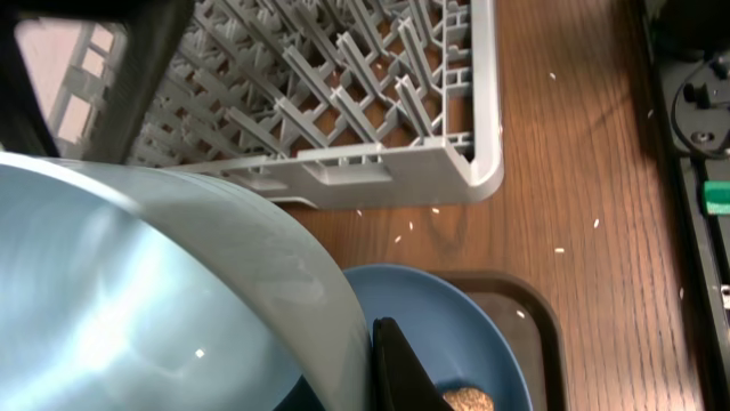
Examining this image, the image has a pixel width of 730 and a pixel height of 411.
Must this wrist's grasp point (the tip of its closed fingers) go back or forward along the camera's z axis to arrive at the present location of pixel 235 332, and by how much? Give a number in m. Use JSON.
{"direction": "forward", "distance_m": 0.025}

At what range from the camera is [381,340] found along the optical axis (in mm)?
78

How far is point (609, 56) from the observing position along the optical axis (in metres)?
0.313

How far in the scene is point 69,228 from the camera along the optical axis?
10.5cm

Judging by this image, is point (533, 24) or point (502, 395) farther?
point (533, 24)

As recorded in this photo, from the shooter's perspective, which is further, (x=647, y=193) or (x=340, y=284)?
(x=647, y=193)

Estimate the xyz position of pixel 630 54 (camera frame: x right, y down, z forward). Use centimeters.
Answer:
(22.0, -12.7, 30.7)

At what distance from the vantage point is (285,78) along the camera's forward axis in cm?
42.5

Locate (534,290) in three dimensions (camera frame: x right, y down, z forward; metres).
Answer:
(0.120, 0.061, 0.266)

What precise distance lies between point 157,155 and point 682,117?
1.592 feet

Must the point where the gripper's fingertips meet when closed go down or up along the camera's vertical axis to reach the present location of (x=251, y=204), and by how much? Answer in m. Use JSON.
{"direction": "up", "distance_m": 0.034}

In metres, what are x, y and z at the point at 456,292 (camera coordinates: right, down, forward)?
(0.060, 0.058, 0.249)

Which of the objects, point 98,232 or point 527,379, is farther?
point 527,379

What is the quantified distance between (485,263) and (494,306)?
3.5 cm

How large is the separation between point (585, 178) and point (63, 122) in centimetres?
55.4

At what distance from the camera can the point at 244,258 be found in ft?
0.211

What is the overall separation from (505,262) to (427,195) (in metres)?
0.082

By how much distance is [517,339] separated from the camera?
0.886ft

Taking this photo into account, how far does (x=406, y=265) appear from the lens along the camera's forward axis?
1.056ft

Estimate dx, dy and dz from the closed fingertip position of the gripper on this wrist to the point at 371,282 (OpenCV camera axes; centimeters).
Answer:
(0.4, 2.5, 19.0)

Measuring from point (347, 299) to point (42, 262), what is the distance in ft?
0.285

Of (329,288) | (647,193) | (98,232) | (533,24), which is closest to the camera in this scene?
(329,288)

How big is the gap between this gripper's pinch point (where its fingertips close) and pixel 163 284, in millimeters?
70

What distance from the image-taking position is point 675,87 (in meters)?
0.267

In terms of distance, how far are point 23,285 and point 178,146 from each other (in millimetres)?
344

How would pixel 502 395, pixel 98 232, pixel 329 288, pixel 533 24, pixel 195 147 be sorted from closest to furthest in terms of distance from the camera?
pixel 329 288 → pixel 98 232 → pixel 502 395 → pixel 533 24 → pixel 195 147

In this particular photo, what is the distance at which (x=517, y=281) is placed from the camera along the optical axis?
0.272m
